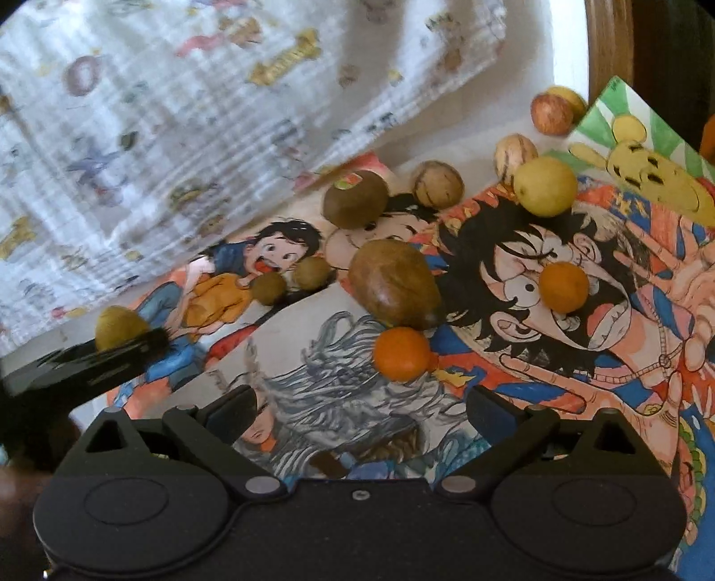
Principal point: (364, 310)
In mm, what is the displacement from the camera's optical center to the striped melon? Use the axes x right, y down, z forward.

(149, -148, 275)

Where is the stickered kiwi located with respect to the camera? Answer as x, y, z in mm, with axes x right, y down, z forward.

(-4, -96, 280)

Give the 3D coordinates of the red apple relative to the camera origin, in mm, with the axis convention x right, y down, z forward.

(254, -260, 334)

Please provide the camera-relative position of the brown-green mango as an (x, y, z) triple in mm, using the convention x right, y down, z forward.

(21, -14, 200)

